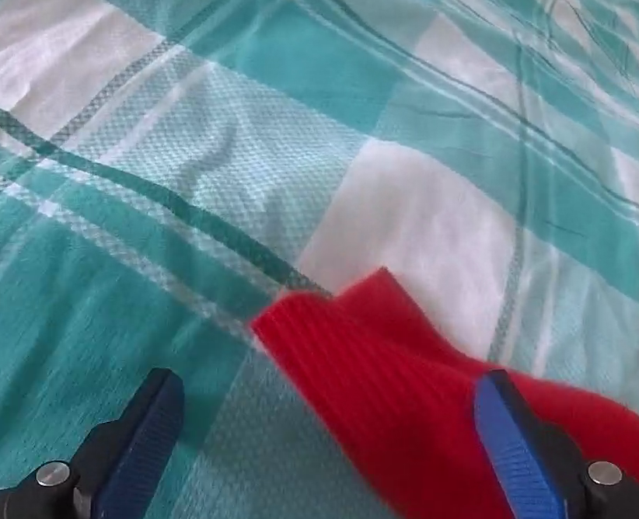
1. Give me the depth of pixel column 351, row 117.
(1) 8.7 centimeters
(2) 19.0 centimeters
2
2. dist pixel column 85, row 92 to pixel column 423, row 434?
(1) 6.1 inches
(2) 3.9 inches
1
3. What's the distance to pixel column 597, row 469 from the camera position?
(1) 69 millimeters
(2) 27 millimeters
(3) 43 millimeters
1
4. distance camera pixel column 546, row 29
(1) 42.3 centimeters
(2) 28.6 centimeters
1
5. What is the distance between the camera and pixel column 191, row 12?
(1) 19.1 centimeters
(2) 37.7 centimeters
1
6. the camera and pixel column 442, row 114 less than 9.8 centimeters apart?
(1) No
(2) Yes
1
